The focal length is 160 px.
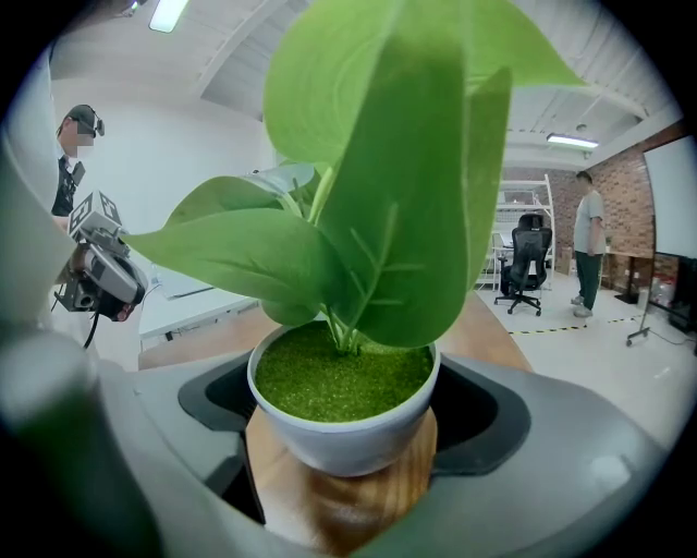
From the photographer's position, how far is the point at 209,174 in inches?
46.02

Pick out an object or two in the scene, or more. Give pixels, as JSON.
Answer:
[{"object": "white pot", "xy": [342, 431]}]

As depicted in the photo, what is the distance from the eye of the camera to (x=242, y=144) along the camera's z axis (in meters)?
1.417

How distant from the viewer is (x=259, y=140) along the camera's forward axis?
1.598 m
